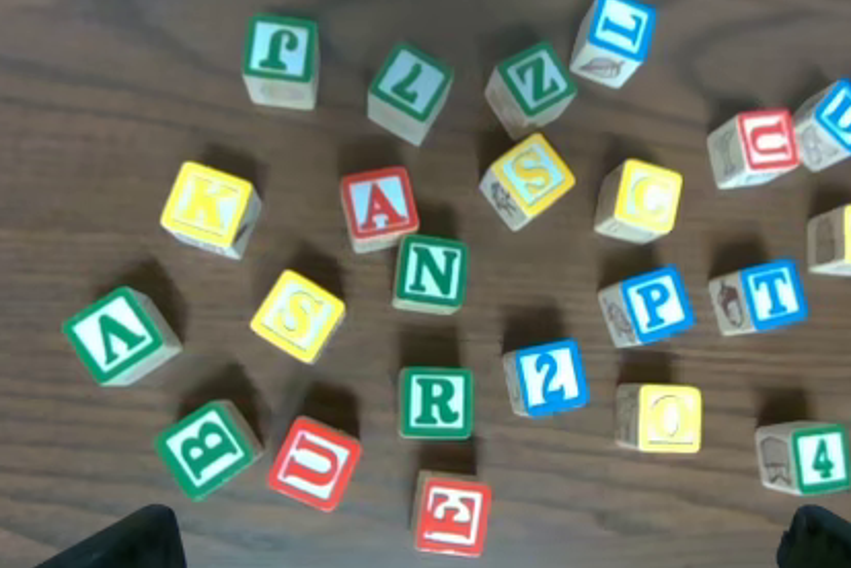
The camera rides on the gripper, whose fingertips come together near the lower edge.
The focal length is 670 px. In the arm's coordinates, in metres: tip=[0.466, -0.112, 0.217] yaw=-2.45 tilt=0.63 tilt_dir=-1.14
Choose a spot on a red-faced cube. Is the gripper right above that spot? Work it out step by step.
Red-faced cube: pixel (317, 459)
Where the gripper would land: (384, 452)
Offset right in the image ~ -0.030 m
Offset up in the image ~ -0.001 m
Image right, in the arm's axes = (cos(yaw), sin(yaw)) = (cos(-2.45), sin(-2.45)) = (-0.770, -0.638)
Image up, in the arm's axes = (-sin(yaw), cos(yaw)) = (0.638, -0.770)
Move = offset right * image right + offset up * image up = -0.030 * (-0.770, -0.638) + (-0.001) * (0.638, -0.770) = (0.022, 0.020) m
New position = tip + move = (0.466, -0.112) + (0.022, 0.020) = (0.488, -0.092) m
Length of the move = sqrt(0.022**2 + 0.020**2) = 0.030 m
Lined up (within 0.02 m)? 0.030 >= 0.02, so no
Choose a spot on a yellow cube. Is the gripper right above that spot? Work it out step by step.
Yellow cube: pixel (299, 315)
Where the gripper would land: (384, 452)
Offset right in the image ~ -0.040 m
Offset up in the image ~ 0.059 m
Image right, in the arm's axes = (cos(yaw), sin(yaw)) = (cos(-2.45), sin(-2.45)) = (-0.770, -0.638)
Image up, in the arm's axes = (-sin(yaw), cos(yaw)) = (0.638, -0.770)
Move = offset right * image right + offset up * image up = -0.040 * (-0.770, -0.638) + 0.059 * (0.638, -0.770) = (0.068, -0.020) m
New position = tip + move = (0.466, -0.112) + (0.068, -0.020) = (0.534, -0.132) m
Length of the move = sqrt(0.068**2 + (-0.020)**2) = 0.071 m
Lined up (within 0.02 m)? 0.071 >= 0.02, so no
